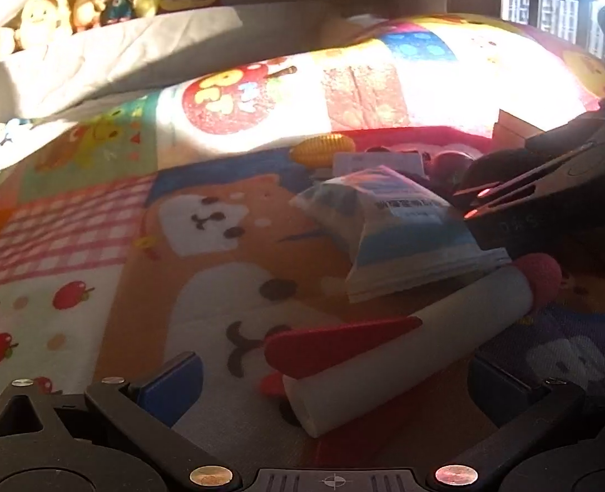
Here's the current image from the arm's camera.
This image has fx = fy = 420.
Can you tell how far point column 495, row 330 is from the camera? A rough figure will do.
18 cm from the camera.
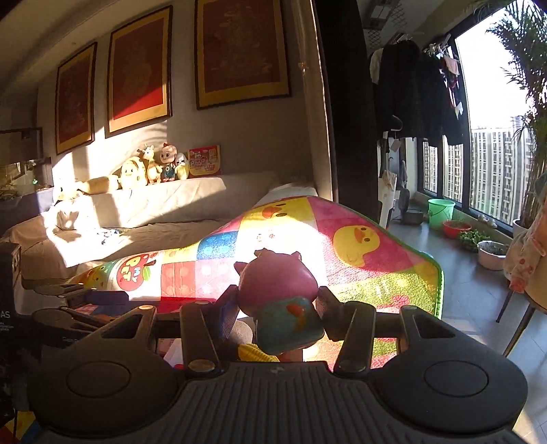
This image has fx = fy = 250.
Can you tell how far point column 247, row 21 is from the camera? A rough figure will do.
139 cm from the camera.
